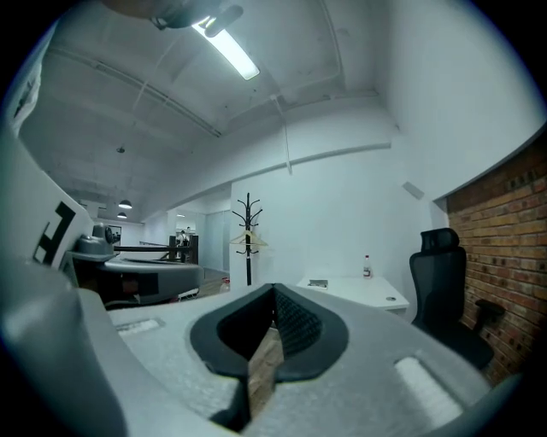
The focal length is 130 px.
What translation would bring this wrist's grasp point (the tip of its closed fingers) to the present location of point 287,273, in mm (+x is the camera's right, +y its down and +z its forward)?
(166, 634, 1374)

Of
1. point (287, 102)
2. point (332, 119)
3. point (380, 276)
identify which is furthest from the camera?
point (287, 102)

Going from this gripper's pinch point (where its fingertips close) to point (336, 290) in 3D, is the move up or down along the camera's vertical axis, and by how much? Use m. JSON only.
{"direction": "down", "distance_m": 0.527}

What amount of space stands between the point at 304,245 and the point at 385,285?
89.2cm

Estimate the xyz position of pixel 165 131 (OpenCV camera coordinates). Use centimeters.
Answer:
(-266.5, -208.0, 225.8)

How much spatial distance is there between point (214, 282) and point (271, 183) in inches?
135.72

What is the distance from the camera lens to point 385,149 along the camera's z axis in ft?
3.759

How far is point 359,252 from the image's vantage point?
1.163 meters

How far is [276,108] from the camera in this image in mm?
1914

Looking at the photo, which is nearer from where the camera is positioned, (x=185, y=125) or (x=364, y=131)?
(x=364, y=131)

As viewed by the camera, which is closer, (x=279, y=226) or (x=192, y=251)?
(x=279, y=226)

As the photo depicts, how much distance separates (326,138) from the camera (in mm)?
1449

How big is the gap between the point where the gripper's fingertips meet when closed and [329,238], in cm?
138.1

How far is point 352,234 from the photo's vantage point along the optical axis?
4.024ft

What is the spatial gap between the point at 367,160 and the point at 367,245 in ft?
3.171

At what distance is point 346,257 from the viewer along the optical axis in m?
1.214

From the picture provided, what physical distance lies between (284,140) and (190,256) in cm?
297.6

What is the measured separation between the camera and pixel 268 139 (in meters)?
1.907

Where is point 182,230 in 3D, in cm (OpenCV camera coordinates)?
(-382.2, 55.7, 471.9)

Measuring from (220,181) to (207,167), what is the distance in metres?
0.737

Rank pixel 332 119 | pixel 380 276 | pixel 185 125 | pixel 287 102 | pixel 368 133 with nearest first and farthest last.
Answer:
pixel 380 276, pixel 368 133, pixel 332 119, pixel 287 102, pixel 185 125

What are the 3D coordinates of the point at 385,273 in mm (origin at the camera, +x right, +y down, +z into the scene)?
(1101, 568, 994)

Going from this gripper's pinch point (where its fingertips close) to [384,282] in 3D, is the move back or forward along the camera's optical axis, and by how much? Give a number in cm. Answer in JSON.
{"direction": "forward", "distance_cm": 73.5}

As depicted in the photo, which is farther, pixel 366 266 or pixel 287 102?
pixel 287 102

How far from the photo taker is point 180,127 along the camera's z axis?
7.505ft

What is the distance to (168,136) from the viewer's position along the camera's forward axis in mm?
2456

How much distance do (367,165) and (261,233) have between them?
157.6 cm
